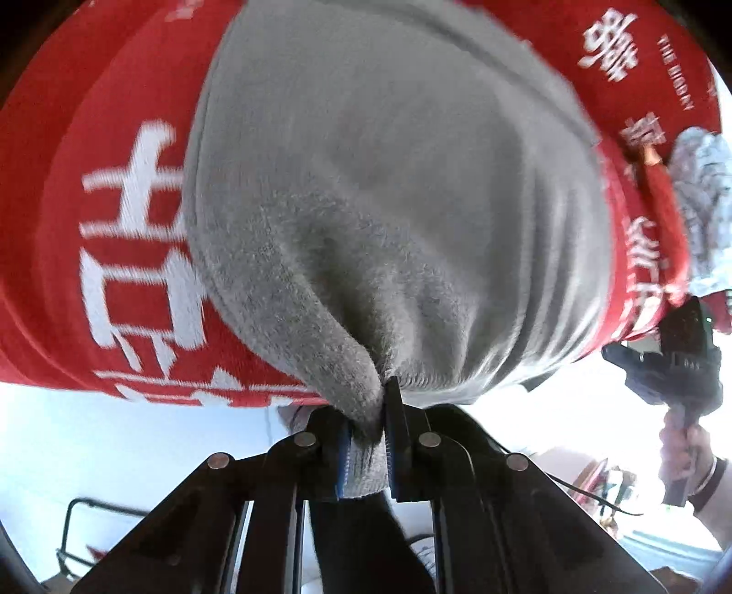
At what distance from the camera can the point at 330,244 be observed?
0.107 meters

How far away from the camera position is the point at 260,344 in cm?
9.8

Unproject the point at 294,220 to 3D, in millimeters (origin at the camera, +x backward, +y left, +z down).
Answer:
(-99, 27, -31)

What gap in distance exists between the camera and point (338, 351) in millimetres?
97

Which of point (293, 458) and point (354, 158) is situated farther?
point (354, 158)

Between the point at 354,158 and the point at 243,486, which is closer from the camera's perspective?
the point at 243,486

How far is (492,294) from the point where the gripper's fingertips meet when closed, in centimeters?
8.2

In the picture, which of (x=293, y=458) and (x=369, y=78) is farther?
(x=369, y=78)

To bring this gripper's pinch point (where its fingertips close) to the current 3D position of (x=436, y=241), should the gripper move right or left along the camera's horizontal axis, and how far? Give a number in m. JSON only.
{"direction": "right", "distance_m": 0.034}

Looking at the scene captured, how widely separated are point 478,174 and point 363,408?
0.391 feet

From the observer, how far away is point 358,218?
0.111 meters

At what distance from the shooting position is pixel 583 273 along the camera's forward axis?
15.4cm

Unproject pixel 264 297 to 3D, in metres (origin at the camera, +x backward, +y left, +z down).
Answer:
(-0.094, 0.036, -0.003)

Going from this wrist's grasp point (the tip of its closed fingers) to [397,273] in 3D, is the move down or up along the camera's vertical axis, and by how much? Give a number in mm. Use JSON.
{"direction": "up", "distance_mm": 48}

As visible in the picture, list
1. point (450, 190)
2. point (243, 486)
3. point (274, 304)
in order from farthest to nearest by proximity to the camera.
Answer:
1. point (450, 190)
2. point (274, 304)
3. point (243, 486)

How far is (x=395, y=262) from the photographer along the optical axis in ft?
0.396

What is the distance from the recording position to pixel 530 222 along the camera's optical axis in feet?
0.428

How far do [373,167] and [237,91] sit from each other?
0.227ft

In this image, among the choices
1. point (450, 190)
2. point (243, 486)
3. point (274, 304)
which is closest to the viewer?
point (243, 486)

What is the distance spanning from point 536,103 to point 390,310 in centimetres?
16.6

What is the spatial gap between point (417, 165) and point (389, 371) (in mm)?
94

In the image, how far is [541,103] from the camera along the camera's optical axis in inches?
4.78

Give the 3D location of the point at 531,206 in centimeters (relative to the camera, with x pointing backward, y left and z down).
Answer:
(-12.7, -8.9, -5.4)

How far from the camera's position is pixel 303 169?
9.8cm

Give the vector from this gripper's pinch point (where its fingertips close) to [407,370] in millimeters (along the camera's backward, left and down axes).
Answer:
(-3, -20, -3)

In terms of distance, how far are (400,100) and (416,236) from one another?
6.7cm

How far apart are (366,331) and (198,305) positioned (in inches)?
3.00
